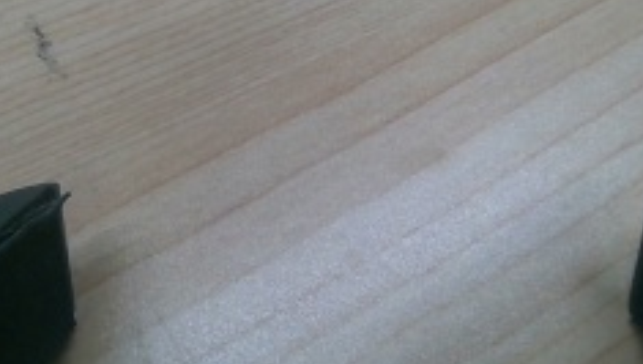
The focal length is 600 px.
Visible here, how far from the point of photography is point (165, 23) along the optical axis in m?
0.122

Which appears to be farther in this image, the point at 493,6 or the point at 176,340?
the point at 493,6

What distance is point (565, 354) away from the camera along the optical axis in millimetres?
97

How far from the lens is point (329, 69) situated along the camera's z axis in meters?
0.119

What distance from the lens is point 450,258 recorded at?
0.103 m

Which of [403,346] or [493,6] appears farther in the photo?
[493,6]

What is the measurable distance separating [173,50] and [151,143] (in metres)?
0.022

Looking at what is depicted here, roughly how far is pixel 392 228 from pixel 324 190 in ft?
0.045

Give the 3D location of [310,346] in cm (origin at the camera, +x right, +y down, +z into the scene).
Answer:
(-0.2, 2.6, 9.5)

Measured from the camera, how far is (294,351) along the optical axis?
3.73 inches

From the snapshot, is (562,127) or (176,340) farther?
(562,127)

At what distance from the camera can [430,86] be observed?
4.64 inches

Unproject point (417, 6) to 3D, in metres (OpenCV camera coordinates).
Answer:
(0.020, -0.037, 0.126)

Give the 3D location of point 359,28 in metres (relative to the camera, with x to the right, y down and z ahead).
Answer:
(0.008, -0.032, 0.124)

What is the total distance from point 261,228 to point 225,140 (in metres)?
0.019

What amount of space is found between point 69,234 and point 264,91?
45 mm

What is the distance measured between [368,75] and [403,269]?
0.131 ft

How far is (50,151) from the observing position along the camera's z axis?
0.108 metres

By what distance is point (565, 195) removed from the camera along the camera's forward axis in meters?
0.109

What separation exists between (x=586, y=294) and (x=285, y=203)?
0.053 metres

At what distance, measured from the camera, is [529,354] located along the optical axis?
96 mm
